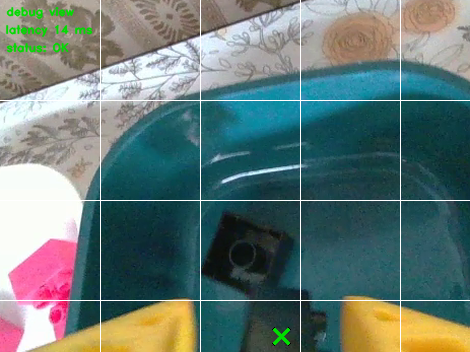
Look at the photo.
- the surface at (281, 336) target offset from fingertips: Right: 0.3 centimeters, down: 0.4 centimeters, back: 0.2 centimeters.
